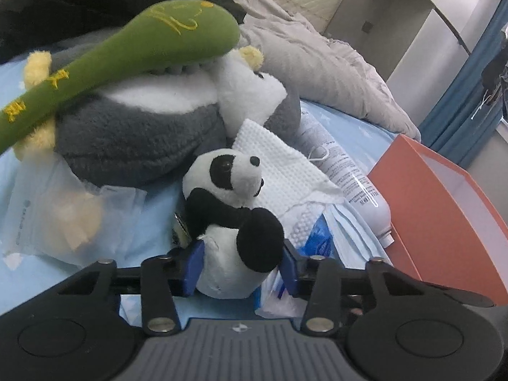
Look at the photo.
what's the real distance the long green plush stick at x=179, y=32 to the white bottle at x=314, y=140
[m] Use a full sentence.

Measured point to point, the long green plush stick at x=179, y=32 and the white bottle at x=314, y=140 are 0.238 m apart.

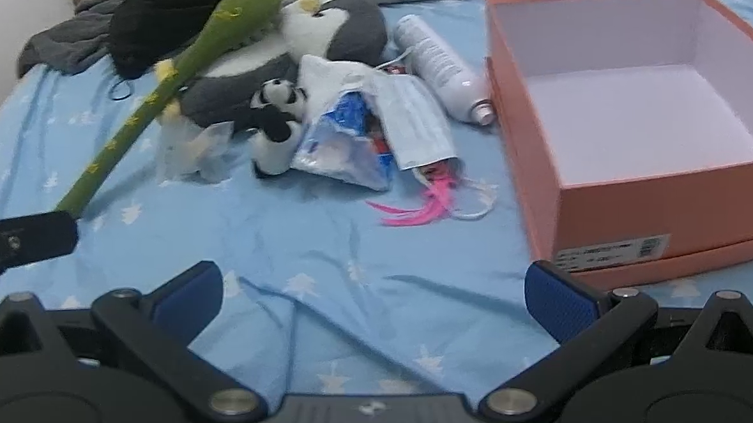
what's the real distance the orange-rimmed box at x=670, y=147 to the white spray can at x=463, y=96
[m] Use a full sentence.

Measured point to point, the orange-rimmed box at x=670, y=147 and the white spray can at x=463, y=96 are 0.244 m apart.

